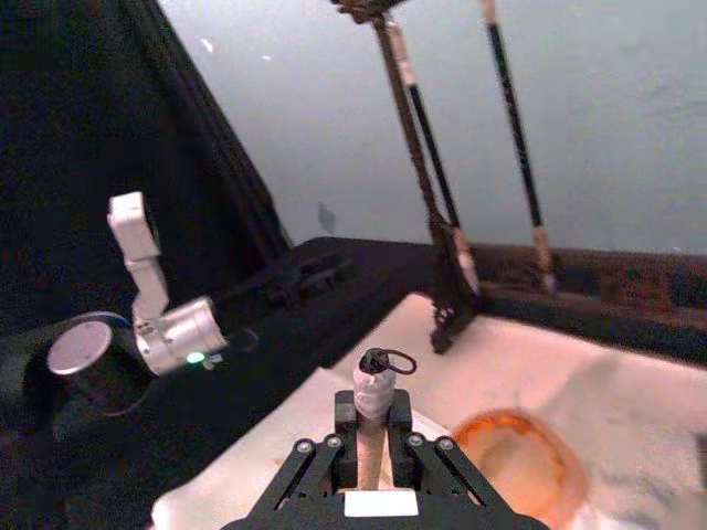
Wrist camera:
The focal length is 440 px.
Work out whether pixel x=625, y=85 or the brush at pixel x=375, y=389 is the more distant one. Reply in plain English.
It's pixel x=625, y=85.
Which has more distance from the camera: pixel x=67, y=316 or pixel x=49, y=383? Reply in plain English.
Pixel x=67, y=316, it's more distant.
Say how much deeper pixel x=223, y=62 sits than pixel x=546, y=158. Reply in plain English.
That's about 37.4 centimeters.
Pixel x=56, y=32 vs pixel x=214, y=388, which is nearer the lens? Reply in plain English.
Looks like pixel x=214, y=388.
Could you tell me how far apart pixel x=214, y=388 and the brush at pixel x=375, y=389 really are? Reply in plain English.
51.0 centimeters
